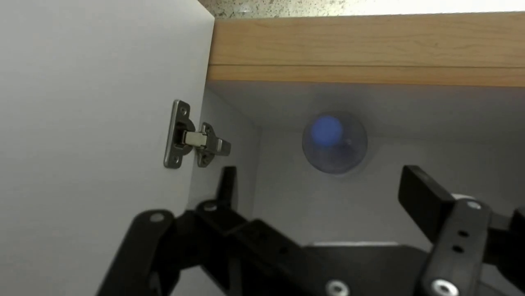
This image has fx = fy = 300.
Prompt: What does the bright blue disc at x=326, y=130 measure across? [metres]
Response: 0.032 m.

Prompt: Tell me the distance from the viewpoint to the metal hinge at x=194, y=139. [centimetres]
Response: 29.1 cm.

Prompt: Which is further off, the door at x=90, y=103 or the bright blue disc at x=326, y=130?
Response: The bright blue disc.

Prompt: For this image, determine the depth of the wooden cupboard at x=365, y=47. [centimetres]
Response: 28.2 cm.

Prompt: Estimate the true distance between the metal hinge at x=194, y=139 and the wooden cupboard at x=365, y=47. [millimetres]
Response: 184 mm.

